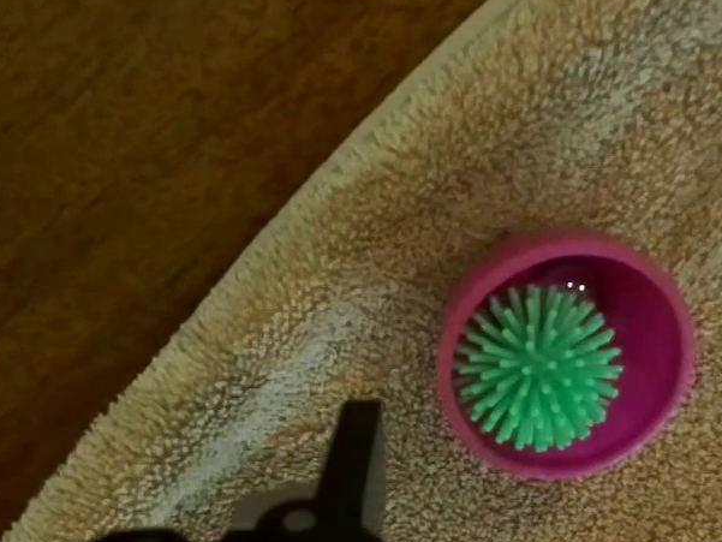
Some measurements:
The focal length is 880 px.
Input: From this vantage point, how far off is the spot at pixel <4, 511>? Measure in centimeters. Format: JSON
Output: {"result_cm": 24.6}
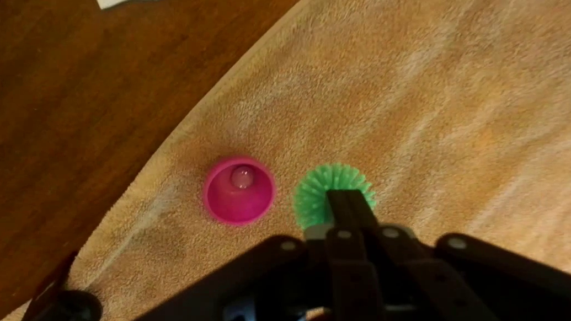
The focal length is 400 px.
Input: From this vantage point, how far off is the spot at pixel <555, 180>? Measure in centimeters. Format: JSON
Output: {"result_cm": 43.7}
